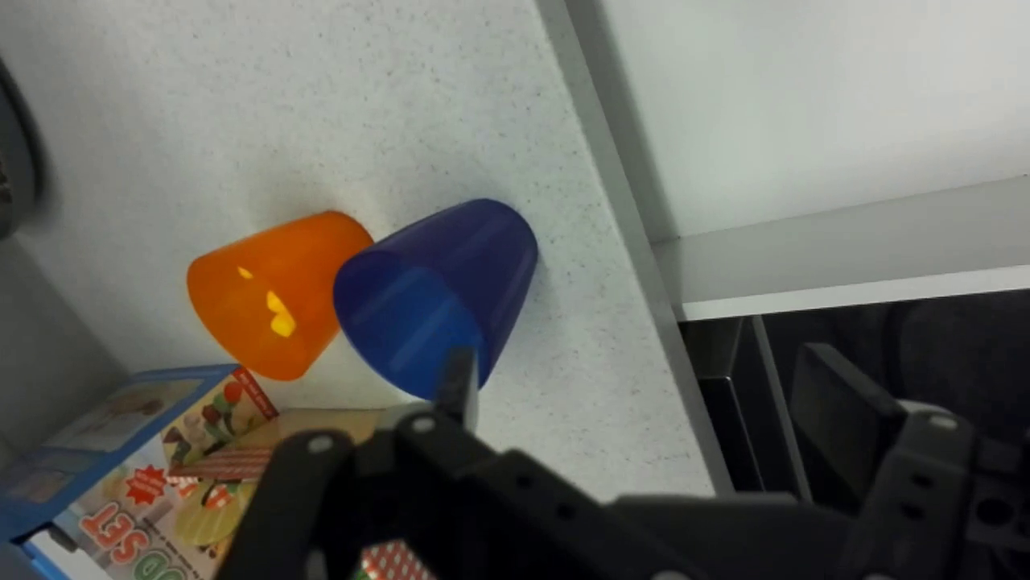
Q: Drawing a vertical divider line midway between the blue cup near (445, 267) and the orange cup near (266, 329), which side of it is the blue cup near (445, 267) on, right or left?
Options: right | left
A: right
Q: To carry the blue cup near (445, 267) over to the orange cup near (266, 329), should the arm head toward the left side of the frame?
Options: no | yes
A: yes
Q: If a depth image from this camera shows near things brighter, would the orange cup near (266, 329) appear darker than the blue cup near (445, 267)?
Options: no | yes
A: yes
